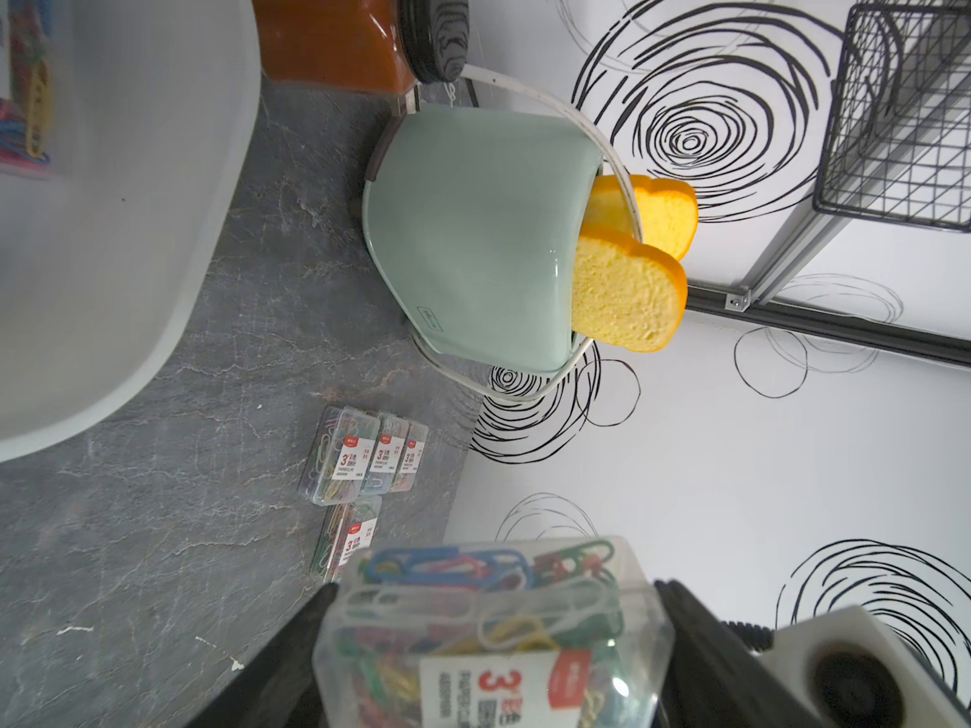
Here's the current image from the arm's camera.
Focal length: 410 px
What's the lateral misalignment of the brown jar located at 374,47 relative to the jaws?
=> 5.3 centimeters to the left
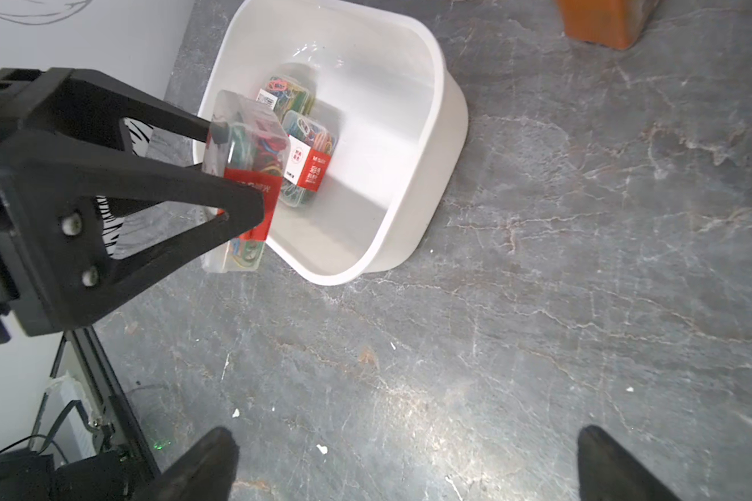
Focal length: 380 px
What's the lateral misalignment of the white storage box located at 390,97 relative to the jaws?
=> 1.6 centimeters to the left
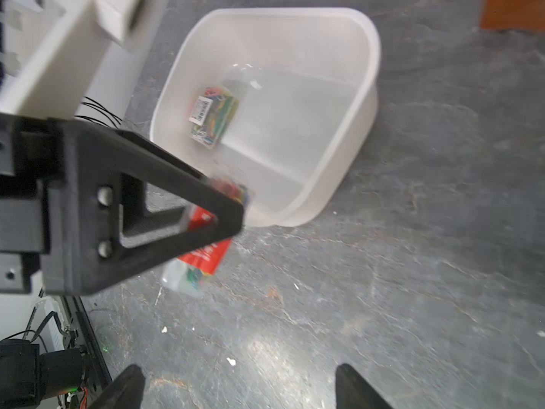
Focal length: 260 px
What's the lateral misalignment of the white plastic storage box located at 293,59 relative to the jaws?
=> 5.3 centimeters to the right
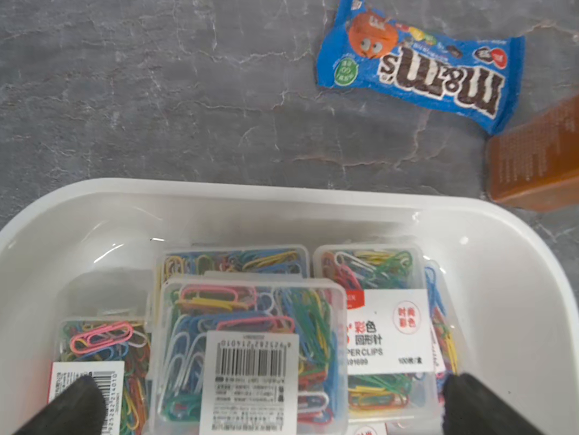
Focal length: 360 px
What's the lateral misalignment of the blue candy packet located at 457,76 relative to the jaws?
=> 11.5 centimeters to the right
